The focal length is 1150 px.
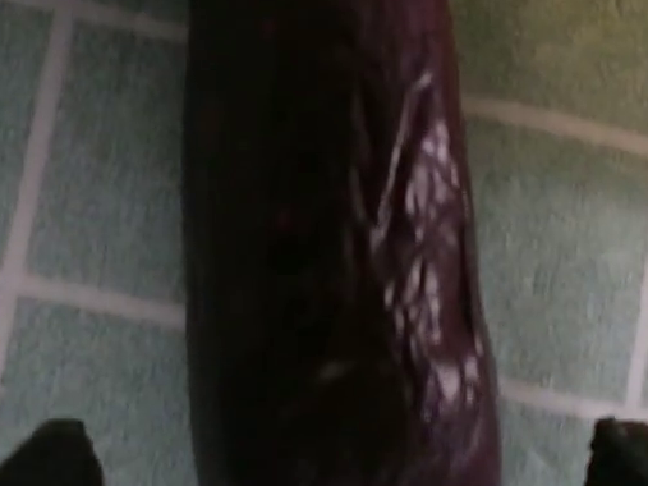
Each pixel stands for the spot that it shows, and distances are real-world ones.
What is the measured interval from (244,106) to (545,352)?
0.224ft

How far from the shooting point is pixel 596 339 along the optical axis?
0.178 metres

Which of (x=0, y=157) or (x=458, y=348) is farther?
(x=0, y=157)

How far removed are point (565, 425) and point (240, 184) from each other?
0.072 meters

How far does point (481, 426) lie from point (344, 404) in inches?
0.73

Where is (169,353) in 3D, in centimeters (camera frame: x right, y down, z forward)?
(-2.3, 1.6, 16.9)

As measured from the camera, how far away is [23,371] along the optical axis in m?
0.166

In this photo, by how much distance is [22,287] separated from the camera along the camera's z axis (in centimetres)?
16.5

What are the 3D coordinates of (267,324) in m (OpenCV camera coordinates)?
(-0.007, 0.009, 0.135)

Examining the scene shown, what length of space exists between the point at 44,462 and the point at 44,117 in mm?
73

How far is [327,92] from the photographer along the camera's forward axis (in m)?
0.133

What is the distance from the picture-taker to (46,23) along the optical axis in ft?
0.537

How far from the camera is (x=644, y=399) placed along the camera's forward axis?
18.0cm

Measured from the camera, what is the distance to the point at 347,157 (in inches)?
5.23

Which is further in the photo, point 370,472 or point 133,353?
point 133,353

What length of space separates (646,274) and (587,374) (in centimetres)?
1.8

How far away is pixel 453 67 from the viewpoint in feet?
0.470

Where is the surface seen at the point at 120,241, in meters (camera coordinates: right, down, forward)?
(-0.029, 0.000, 0.167)

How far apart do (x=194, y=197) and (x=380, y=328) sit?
2.9 cm

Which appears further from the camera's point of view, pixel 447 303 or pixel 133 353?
pixel 133 353

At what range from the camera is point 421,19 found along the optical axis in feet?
0.450
